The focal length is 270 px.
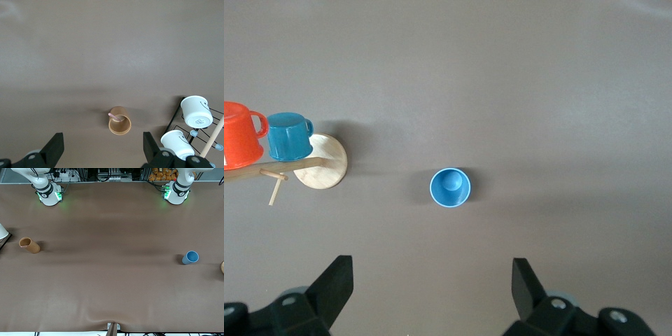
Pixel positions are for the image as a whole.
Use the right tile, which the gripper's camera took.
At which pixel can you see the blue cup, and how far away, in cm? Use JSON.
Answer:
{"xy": [450, 187], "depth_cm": 63.0}

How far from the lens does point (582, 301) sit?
2.143ft

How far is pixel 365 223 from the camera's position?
2.132ft

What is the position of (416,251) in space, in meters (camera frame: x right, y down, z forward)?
(-0.080, 0.194, 0.654)

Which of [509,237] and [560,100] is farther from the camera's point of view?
[509,237]

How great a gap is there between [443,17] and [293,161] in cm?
43.7

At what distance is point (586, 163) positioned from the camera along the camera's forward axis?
2.021ft

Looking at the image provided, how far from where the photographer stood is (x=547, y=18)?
58.5cm

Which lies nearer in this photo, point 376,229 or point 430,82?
point 430,82

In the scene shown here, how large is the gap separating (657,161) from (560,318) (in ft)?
2.212

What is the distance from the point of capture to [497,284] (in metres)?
0.656

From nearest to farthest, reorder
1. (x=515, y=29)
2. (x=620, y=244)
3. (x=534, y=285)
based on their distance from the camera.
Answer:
(x=534, y=285) → (x=515, y=29) → (x=620, y=244)

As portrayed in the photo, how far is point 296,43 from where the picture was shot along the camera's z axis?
60.9 cm

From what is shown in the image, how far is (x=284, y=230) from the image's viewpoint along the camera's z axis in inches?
25.95

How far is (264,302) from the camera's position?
0.682m

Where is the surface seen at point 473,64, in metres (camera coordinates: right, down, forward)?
(0.052, -0.237, 0.600)

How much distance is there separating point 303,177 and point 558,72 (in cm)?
62.8

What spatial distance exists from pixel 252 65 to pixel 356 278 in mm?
556
